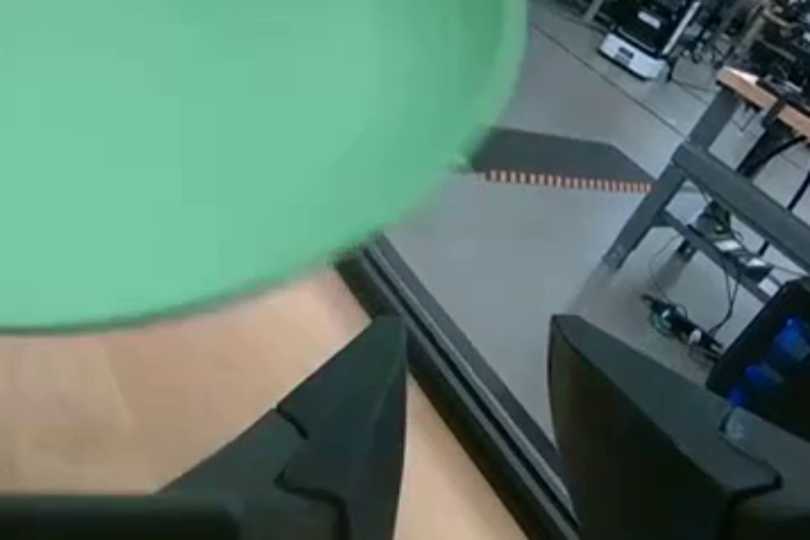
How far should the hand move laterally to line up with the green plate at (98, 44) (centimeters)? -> Laterally, the green plate at (98, 44) lies away from the gripper tips by 10.9 centimeters left.
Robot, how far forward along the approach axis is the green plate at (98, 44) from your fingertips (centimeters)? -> For the fingertips to be even with the green plate at (98, 44), the arm must advance 14.7 centimeters.
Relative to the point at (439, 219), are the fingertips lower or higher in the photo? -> The fingertips are lower in the photo.
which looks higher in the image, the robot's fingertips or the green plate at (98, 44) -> The green plate at (98, 44) is higher in the image.
